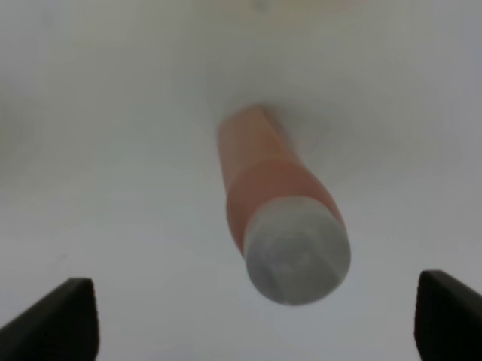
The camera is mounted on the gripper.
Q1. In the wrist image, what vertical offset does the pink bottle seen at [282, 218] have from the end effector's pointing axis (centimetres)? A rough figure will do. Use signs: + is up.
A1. 1

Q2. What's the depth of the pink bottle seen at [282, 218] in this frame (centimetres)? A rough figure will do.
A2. 14

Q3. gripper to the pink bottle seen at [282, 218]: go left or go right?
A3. right

